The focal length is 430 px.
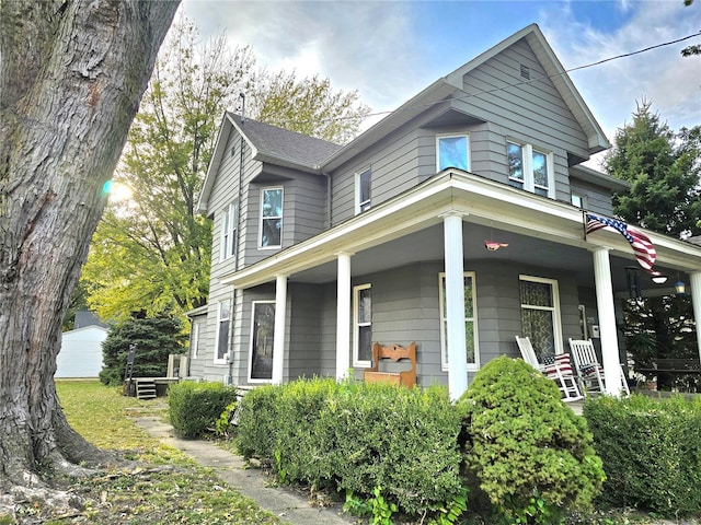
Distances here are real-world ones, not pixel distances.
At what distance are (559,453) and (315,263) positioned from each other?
5404mm

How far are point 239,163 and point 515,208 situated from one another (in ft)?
28.5

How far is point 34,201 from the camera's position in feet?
12.4

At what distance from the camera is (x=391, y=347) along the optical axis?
841cm

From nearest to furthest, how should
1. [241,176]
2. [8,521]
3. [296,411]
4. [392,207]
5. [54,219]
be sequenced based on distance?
[8,521] < [54,219] < [296,411] < [392,207] < [241,176]

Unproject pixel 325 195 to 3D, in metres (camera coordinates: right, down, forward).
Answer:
(-0.63, -1.72, 11.10)

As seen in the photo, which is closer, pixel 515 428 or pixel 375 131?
pixel 515 428

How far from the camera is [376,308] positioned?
905 cm

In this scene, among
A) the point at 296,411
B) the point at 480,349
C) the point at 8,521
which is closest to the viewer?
the point at 8,521

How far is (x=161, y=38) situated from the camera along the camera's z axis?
466 centimetres

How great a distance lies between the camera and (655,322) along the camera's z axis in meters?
14.2

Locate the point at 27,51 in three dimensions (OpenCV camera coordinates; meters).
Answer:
(-3.00, -1.96, 4.05)

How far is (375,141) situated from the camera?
9.12m

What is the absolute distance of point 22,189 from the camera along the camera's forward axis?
3.76m

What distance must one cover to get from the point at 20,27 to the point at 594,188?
460 inches

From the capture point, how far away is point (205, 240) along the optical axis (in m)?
18.3

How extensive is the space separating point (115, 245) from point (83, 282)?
1193 cm

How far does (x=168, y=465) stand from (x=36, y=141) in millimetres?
3687

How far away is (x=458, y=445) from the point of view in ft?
11.6

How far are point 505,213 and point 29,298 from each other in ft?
16.8

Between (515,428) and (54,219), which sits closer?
(515,428)

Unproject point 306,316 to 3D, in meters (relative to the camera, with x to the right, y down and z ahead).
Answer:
(-1.07, 1.31, 10.52)

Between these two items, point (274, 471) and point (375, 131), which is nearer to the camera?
point (274, 471)
